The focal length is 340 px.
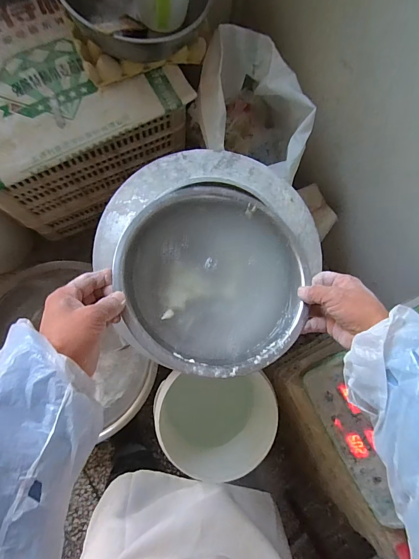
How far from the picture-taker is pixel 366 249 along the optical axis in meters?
0.893

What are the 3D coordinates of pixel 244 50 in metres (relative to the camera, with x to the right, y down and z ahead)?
(0.079, -0.520, 0.763)

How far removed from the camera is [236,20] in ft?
2.926

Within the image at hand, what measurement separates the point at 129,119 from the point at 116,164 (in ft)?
0.590

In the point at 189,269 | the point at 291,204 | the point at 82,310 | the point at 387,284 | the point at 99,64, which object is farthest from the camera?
the point at 387,284

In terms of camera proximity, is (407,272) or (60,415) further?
(407,272)

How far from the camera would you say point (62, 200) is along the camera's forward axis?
0.941 meters

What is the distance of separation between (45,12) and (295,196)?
0.673 metres

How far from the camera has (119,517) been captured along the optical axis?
64.4 cm

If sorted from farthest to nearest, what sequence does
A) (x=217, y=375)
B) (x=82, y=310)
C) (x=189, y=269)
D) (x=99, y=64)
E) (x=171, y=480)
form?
1. (x=171, y=480)
2. (x=99, y=64)
3. (x=189, y=269)
4. (x=217, y=375)
5. (x=82, y=310)

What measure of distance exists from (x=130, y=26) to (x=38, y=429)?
726 mm

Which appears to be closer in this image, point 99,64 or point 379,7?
point 379,7

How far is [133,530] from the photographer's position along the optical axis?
60.3 centimetres

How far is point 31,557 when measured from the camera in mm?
258

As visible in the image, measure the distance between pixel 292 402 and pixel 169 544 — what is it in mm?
468

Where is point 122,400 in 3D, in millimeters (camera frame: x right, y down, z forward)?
(-309, 427, 1191)

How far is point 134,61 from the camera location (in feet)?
2.260

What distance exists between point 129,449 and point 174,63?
111.5cm

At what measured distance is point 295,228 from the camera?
54.3 centimetres

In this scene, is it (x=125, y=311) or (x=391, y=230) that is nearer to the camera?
(x=125, y=311)

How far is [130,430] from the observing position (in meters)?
1.194

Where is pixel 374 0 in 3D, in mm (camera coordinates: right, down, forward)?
(292, -495, 597)

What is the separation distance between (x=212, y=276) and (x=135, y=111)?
45.7 cm
